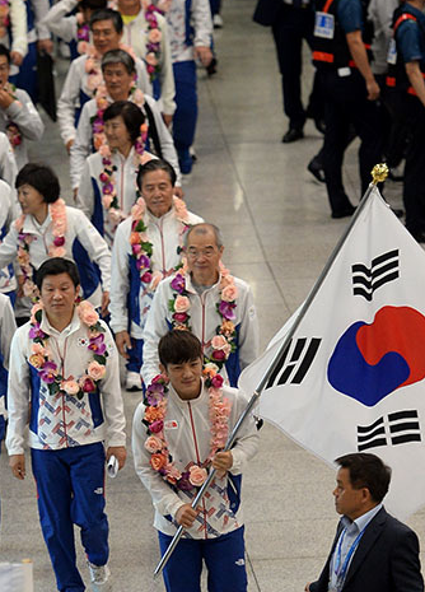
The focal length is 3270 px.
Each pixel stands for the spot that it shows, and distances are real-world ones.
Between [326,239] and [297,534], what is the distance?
747cm

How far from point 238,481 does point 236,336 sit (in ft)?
5.42

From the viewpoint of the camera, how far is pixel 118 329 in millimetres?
17119

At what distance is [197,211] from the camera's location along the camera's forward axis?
24.4 m

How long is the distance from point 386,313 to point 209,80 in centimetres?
1778

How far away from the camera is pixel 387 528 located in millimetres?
11730

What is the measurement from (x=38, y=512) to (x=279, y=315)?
544 centimetres

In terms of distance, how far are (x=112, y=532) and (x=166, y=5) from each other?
872 cm

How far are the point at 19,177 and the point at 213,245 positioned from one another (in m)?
2.60

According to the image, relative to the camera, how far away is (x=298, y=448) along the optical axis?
1784cm

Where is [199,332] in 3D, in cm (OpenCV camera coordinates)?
(-6, 17, 1517)

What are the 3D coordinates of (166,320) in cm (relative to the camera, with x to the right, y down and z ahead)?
(-22, 11, 1524)

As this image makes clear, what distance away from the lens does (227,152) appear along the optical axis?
26.9 meters

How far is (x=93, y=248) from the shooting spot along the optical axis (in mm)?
17342

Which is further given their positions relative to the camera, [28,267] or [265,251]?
[265,251]

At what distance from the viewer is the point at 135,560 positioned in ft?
51.7

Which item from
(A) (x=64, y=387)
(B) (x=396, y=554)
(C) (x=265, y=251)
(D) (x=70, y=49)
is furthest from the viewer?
(D) (x=70, y=49)

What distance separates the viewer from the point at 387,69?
2294cm

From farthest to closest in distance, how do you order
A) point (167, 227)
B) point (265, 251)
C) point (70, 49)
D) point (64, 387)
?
point (70, 49) → point (265, 251) → point (167, 227) → point (64, 387)

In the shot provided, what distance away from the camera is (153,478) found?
44.0ft

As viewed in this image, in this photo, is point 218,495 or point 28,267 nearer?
point 218,495

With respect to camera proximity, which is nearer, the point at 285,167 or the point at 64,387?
the point at 64,387

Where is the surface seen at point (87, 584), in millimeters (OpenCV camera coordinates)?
(-589, 1356, 15415)
